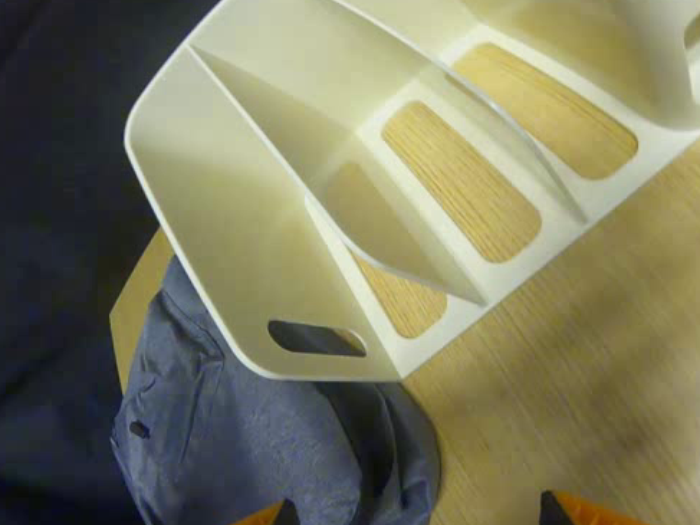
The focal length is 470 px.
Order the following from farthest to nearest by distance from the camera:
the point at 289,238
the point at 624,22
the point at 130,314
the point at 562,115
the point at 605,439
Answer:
the point at 130,314 → the point at 289,238 → the point at 562,115 → the point at 605,439 → the point at 624,22

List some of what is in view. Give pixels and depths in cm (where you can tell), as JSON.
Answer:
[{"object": "bookshelf", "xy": [411, 112], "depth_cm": 37.3}, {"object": "schoolbag", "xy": [253, 443]}]

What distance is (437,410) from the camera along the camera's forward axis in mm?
288

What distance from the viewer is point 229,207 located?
342 mm

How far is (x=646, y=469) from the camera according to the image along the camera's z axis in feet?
0.62

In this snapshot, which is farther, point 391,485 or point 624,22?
point 391,485

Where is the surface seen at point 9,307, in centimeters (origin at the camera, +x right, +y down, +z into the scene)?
(-53.1, 5.2, 57.3)

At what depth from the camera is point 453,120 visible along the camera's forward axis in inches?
13.43

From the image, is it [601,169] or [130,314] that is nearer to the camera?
[601,169]

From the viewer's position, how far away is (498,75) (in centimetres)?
32.6

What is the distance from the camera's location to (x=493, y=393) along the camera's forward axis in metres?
0.27

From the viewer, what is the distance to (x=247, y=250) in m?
0.31

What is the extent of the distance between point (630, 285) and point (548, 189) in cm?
8.9

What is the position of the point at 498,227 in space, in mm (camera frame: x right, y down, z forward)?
(96, -27, 294)

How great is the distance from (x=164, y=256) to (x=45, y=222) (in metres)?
0.19

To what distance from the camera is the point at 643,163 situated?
23.8 centimetres

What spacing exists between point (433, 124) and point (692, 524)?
362 mm

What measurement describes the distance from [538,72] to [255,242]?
252mm
